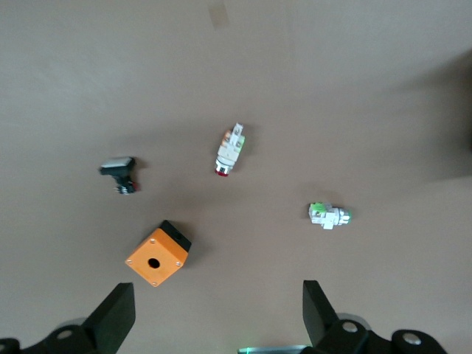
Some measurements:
(1) Provide the 3D position vector of the red button in the camera's frame, axes x right, y down, z forward, in millimeters.
Solution: (-11, -46, 428)
